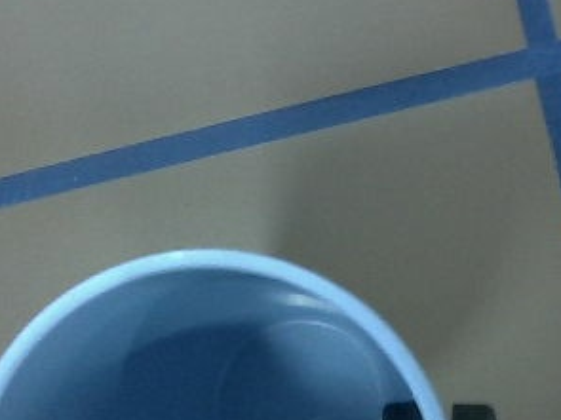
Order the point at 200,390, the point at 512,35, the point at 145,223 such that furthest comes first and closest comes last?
the point at 145,223 > the point at 512,35 > the point at 200,390

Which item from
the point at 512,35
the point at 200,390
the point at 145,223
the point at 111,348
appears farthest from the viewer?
the point at 145,223

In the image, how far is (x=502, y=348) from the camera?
11.12 inches

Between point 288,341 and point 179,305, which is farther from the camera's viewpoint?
point 288,341

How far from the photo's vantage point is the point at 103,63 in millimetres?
303

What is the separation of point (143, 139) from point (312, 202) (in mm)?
60

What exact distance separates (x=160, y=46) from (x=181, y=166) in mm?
40

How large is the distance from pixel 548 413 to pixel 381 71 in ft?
0.407

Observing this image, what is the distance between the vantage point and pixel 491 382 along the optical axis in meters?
0.284

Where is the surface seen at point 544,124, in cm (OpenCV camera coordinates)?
(8.4, -2.7, 27.8)

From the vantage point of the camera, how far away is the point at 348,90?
11.36 inches

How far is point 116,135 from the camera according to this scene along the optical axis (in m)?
0.303

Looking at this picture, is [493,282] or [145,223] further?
[145,223]

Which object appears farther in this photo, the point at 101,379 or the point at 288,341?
the point at 288,341

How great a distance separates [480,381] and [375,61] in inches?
4.30

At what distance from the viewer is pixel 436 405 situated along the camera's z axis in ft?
0.474

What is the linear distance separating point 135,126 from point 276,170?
0.049m

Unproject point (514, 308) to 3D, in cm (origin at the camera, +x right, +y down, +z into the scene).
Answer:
(7.6, 3.2, 28.1)

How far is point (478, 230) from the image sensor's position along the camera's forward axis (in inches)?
11.13

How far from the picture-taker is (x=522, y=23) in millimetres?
278

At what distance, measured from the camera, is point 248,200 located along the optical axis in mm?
296

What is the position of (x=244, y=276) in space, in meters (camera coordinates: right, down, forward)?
(-0.008, 0.014, 0.191)

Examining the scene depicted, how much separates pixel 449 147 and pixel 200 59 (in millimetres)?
86
